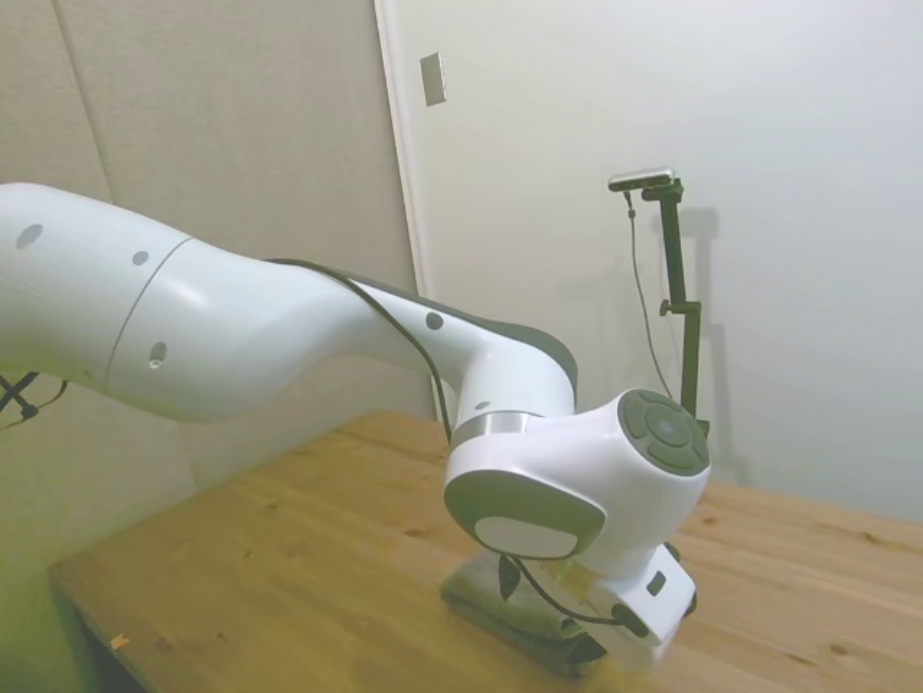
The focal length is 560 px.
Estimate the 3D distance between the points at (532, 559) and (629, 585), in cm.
11.0
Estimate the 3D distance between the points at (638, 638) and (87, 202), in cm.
50.2
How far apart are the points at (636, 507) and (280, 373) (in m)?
0.24
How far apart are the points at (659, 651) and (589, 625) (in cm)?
7.5
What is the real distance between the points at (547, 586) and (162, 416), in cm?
37.0
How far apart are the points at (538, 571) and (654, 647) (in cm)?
11.7
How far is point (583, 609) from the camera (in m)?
0.50
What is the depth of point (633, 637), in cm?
47.3
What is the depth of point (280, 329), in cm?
33.6
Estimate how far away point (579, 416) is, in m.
0.38
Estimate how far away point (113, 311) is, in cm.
29.6
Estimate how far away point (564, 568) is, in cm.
44.9
